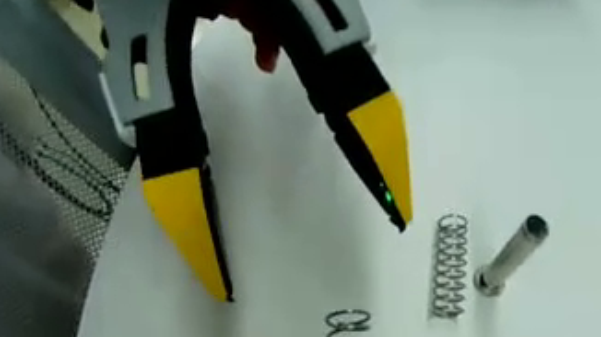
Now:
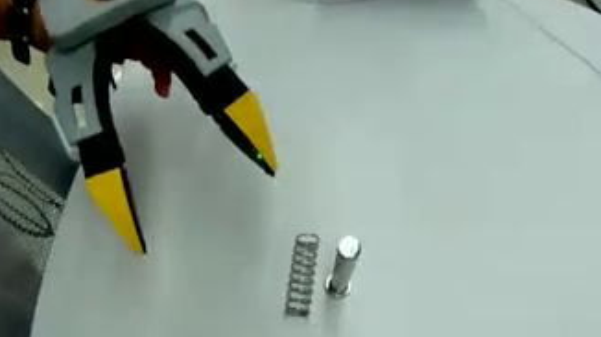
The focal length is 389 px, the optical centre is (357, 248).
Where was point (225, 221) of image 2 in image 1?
[340, 201]
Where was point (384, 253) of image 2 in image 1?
hidden
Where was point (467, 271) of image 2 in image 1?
out of view
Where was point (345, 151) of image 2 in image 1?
[473, 128]
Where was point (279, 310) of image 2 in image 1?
[418, 312]
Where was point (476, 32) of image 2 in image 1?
[575, 18]
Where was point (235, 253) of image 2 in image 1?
[354, 239]
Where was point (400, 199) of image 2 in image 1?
[540, 185]
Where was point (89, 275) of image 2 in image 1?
[156, 263]
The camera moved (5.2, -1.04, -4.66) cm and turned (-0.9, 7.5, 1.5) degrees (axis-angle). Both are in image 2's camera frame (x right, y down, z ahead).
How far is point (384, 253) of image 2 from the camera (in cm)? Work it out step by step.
Match in image 1: hidden, so can't triangulate
Depth by eye: about 26.1 cm
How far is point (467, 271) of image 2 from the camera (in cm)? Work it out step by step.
Match in image 1: out of view, so can't triangulate
Depth by eye: about 26.5 cm
